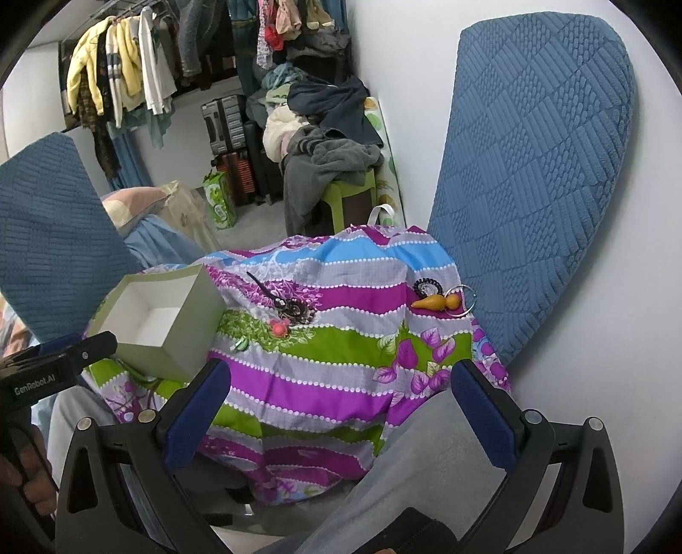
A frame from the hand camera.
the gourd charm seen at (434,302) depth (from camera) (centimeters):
43
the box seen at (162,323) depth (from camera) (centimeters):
47
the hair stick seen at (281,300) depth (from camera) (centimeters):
45
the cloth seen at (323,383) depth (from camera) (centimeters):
36
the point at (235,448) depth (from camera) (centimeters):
38
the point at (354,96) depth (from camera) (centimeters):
96
